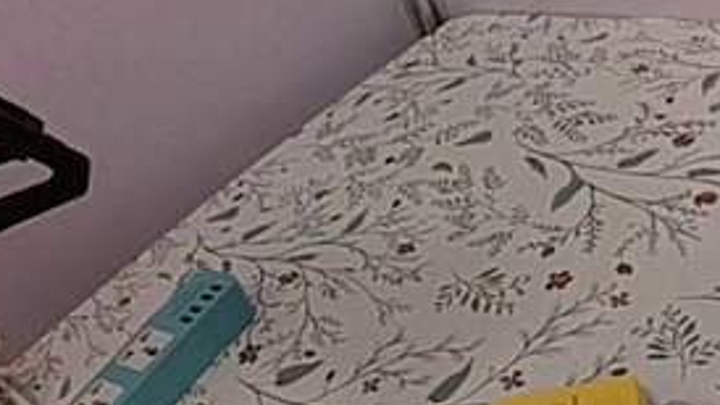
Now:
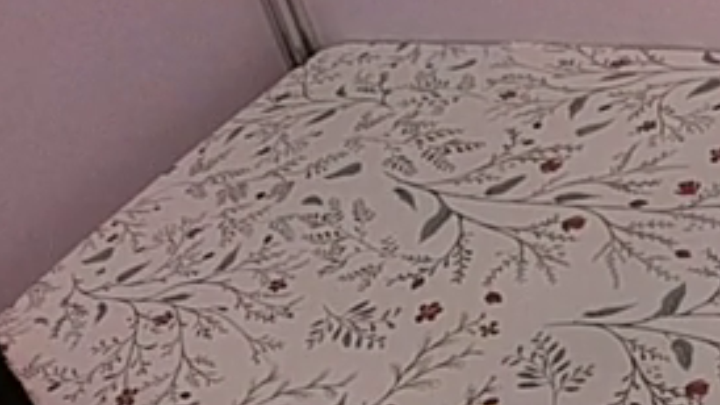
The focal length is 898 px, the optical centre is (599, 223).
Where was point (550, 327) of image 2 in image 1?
[681, 300]
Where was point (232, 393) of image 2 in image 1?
[357, 353]
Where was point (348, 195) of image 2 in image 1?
[478, 163]
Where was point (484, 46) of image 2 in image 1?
[616, 20]
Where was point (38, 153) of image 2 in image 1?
[165, 112]
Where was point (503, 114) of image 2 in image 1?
[635, 88]
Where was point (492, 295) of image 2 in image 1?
[623, 266]
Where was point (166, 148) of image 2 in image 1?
[293, 111]
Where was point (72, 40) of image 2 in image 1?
[202, 3]
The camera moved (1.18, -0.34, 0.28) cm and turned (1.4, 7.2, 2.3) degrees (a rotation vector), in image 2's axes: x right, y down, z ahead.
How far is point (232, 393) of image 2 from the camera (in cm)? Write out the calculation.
Same point in image 1: (357, 353)
Lens distortion: too large to triangulate
Depth by eye ≈ 49.1 cm
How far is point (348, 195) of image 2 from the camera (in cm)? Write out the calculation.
Same point in image 1: (478, 163)
Lens distortion: too large to triangulate
Depth by eye ≈ 64.5 cm
